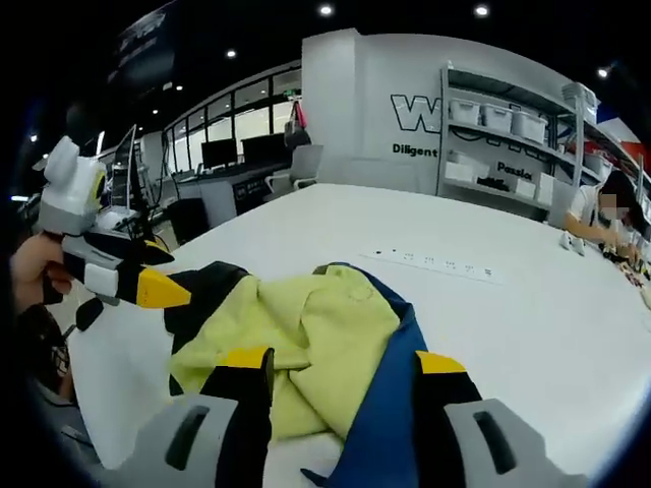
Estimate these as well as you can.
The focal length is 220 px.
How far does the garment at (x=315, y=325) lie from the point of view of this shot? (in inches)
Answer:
8.9 inches
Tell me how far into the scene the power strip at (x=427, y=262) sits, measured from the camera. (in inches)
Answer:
15.2 inches
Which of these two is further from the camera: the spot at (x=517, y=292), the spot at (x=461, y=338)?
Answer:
the spot at (x=517, y=292)
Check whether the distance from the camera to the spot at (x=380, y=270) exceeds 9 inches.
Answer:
yes
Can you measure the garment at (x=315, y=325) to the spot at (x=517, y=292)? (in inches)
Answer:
14.1 inches
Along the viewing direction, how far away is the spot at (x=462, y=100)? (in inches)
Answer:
51.5 inches
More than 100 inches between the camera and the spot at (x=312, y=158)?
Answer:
no
